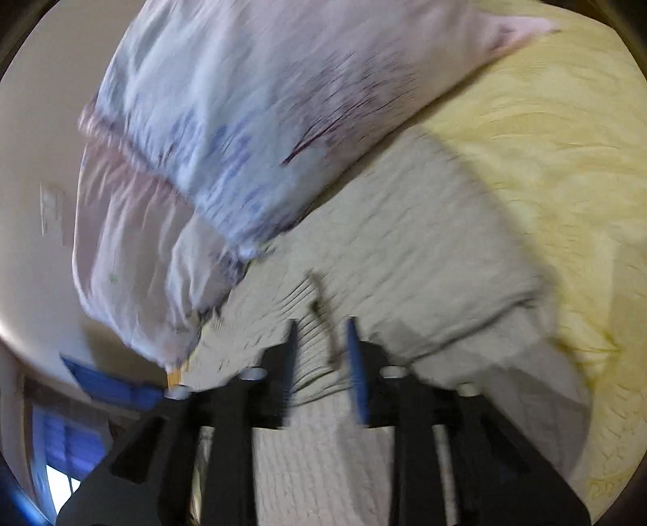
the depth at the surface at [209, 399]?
6.9 centimeters
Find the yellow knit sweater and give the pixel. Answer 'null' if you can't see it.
null
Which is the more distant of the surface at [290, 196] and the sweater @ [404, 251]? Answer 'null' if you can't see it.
the surface at [290, 196]
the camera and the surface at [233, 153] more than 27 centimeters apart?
no
